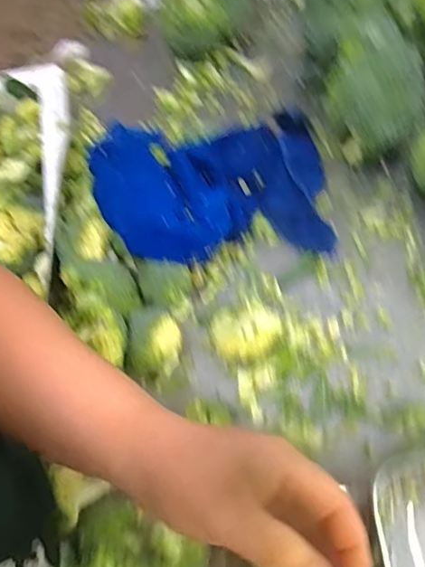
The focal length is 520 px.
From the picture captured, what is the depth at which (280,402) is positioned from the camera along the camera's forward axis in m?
0.470

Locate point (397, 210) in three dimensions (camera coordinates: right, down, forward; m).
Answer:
(0.192, -0.076, 0.542)

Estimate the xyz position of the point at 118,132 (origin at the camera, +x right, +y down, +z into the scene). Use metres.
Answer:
(-0.102, -0.165, 0.586)

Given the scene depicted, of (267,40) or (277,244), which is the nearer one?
(277,244)

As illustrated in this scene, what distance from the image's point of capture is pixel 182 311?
0.501m

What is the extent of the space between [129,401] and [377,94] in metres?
0.375

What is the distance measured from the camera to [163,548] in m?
0.396

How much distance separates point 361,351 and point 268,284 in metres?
0.110

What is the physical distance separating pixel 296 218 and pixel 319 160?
7.0cm

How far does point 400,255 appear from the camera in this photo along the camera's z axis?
529 mm

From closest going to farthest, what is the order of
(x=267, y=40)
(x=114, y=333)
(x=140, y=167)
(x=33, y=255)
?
(x=114, y=333) < (x=140, y=167) < (x=33, y=255) < (x=267, y=40)

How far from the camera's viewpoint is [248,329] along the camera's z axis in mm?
457

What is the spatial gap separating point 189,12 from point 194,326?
1.177 ft

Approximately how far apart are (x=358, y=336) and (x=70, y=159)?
361mm

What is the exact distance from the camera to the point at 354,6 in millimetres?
552

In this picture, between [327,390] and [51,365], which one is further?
[327,390]

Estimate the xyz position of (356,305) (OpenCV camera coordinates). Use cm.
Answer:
(14.1, 2.1, 50.6)

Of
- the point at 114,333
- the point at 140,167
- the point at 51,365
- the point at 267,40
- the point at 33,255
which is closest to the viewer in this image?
the point at 51,365

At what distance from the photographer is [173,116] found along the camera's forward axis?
2.039 ft

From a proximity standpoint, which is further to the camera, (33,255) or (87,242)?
(33,255)

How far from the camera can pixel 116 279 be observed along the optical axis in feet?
1.544

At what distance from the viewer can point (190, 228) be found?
0.482 metres

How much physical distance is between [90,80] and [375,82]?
0.338 m
